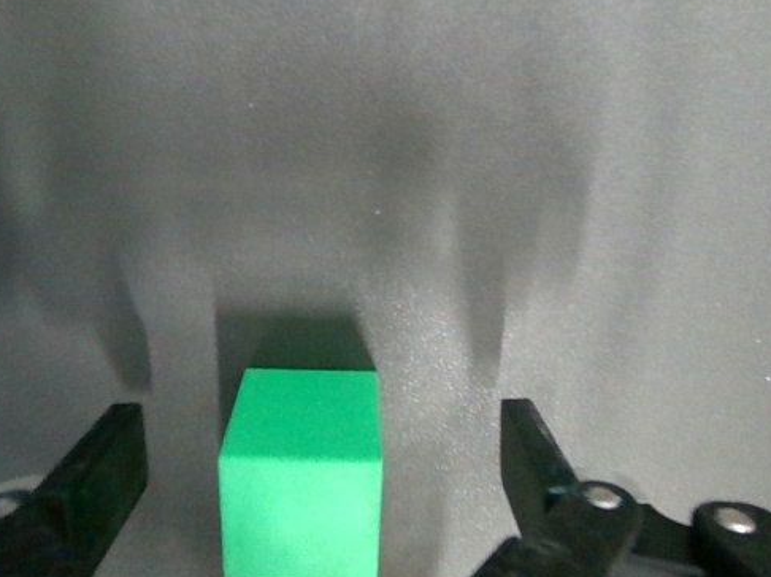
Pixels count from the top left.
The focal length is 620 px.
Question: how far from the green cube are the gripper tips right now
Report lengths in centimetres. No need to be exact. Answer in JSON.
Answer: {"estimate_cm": 4}

